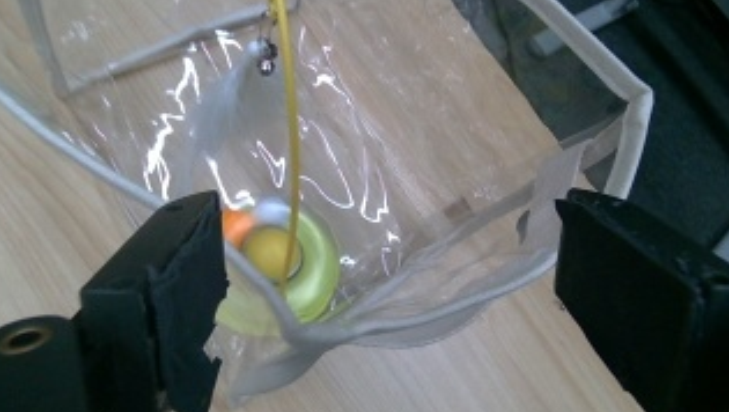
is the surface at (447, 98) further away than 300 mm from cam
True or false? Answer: true
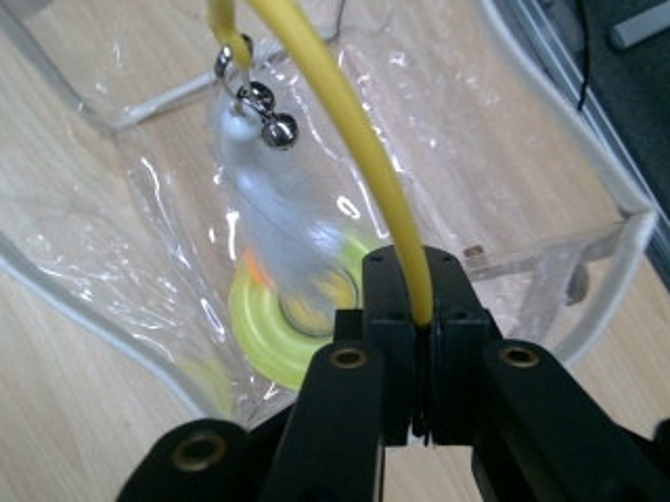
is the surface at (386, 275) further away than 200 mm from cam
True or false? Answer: false
